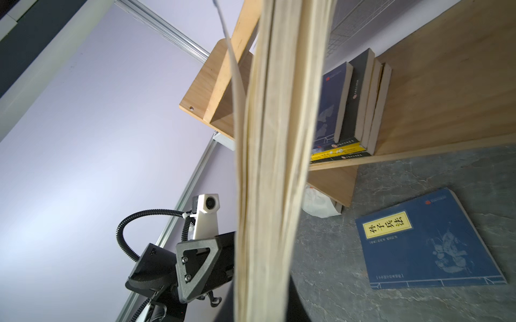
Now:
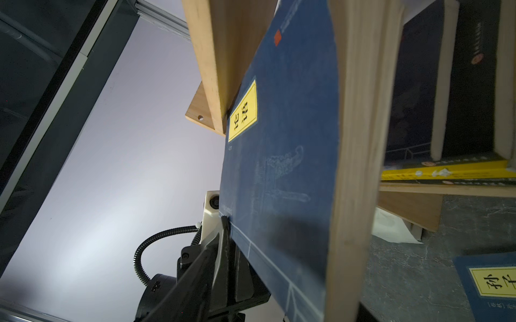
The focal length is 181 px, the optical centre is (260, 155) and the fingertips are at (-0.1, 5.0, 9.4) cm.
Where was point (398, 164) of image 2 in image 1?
[322, 147]
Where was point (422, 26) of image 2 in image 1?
[335, 75]
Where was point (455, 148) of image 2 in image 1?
[343, 136]
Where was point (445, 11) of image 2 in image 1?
[346, 70]
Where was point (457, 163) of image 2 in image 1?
[344, 144]
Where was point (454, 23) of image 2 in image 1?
[350, 77]
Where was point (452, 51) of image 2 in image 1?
[348, 91]
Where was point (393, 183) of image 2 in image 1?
[321, 162]
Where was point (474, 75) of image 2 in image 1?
[353, 103]
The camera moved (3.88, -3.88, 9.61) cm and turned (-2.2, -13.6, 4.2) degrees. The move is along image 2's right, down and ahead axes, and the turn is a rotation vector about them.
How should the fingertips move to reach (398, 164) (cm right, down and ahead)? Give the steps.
Match in image 1: (322, 147)
Lens distortion: small
Without the rotation = (322, 147) rotated by (2.2, 13.6, -4.2) degrees = (374, 132)
Shift in y = 132 − 164 = -32 px
Pixels from centre = 132 − 155 = -23 px
Depth = (focal length × move down − pixels from centre × move ahead) / shift = (181 × (-3.88) − (-23) × 9.61) / (-32) = (-702.28 − (-221.03)) / (-32) = -481.25 / (-32) = 15.0 cm
Right of the camera = (x − centre x) × depth / focal length = (398 − 260) × 15.0 / 181 = 11.4 cm
Down from the camera = (y − centre y) × depth / focal length = (164 − 155) × 15.0 / 181 = 0.7 cm
Offset = (right, down, depth) − fingertips = (11.4, 0.7, 15.0) − (-0.1, 5.0, 9.4) = (11.5, -4.3, 5.6) cm
If I closed now, would that point be between the fingertips? no
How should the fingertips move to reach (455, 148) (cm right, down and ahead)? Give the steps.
Match in image 1: (343, 136)
Lens distortion: small
Without the rotation = (343, 136) rotated by (2.2, 13.6, -4.2) degrees = (401, 117)
Shift in x = 401 − 455 = -54 px
Pixels from centre = 401 − 260 = 141 px
Depth = (focal length × move right − pixels from centre × move ahead) / shift = (181 × 3.88 − 141 × 9.61) / (-54) = (702.28 − 1355.01) / (-54) = -652.73 / (-54) = 12.1 cm
Right of the camera = (x − centre x) × depth / focal length = (455 − 260) × 12.1 / 181 = 13.0 cm
Down from the camera = (y − centre y) × depth / focal length = (148 − 155) × 12.1 / 181 = -0.5 cm
Offset = (right, down, depth) − fingertips = (13.0, -0.5, 12.1) − (-0.1, 5.0, 9.4) = (13.1, -5.5, 2.7) cm
If I closed now, would that point be between the fingertips? no
